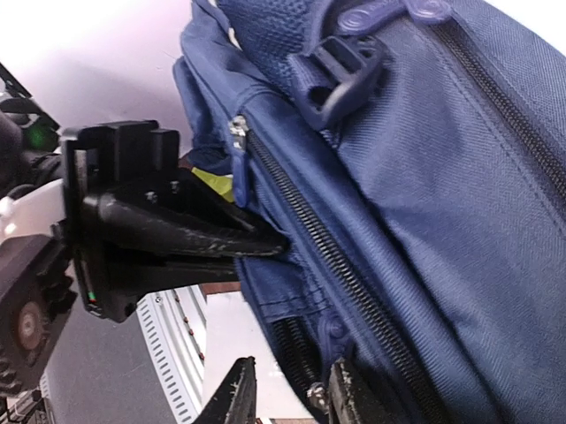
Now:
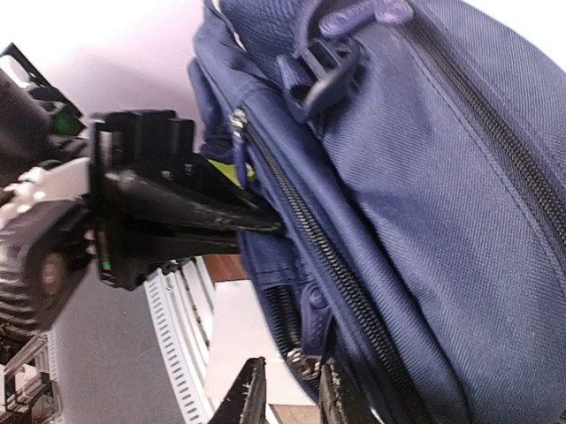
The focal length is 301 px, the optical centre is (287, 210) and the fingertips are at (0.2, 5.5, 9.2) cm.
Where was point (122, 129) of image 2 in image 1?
[98, 146]
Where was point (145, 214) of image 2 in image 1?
[130, 243]
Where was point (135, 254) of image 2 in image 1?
[122, 286]
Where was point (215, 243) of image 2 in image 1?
[210, 271]
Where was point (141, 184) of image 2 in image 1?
[122, 210]
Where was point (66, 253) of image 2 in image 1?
[45, 299]
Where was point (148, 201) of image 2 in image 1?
[132, 229]
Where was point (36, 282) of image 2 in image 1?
[13, 338]
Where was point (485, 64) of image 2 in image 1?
[514, 70]
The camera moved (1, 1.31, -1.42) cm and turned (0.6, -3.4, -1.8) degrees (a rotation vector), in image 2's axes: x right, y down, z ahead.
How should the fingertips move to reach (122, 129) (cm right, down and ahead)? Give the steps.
In image 1: (98, 146)
Lens distortion: too large to triangulate
Depth ≈ 13.4 cm
Right of the camera ≈ -8.4 cm
Down from the camera ≈ -4.1 cm
From the fingertips = (right, down, depth) - fingertips = (-8.4, -4.1, 13.4) - (0.2, 5.5, 9.2) = (-8.6, -9.6, 4.2) cm
Between the fingers? no
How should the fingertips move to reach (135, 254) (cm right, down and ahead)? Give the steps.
In image 1: (122, 286)
Lens distortion: too large to triangulate
Depth ≈ 13.9 cm
Right of the camera ≈ -7.7 cm
Down from the camera ≈ 2.3 cm
From the fingertips = (right, down, depth) - fingertips = (-7.7, 2.3, 13.9) - (0.2, 5.5, 9.2) = (-7.9, -3.2, 4.7) cm
Between the fingers? no
